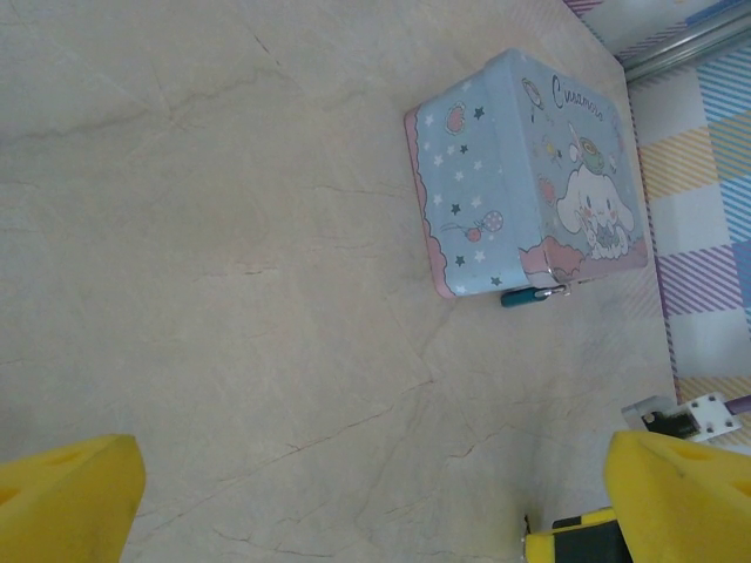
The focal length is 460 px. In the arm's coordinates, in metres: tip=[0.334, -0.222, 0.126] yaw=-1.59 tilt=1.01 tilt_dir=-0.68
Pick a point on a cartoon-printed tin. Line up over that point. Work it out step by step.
Cartoon-printed tin: at (522, 170)
Spot straight below the gripper: (166, 439)
Gap right in the image ≈ 0.135 m
Gap up in the image ≈ 0.128 m
Image right, in the arm's axes = (cos(yaw), sin(yaw)) = (cos(-1.59), sin(-1.59)) = (-0.019, -1.000)
Image up, in the arm's axes = (-sin(yaw), cos(yaw)) = (1.000, -0.019)
Move = gap right × image right + gap up × image up = 0.135 × (-0.019, -1.000) + 0.128 × (1.000, -0.019) = (0.125, -0.137) m
Goal = tip + move = (0.334, -0.222) + (0.125, -0.137) = (0.459, -0.359) m
Length of the move = √(0.125² + (-0.137)²) = 0.185 m
Lined up to begin with (within 0.02 m)? 0.185 ≥ 0.02, so no
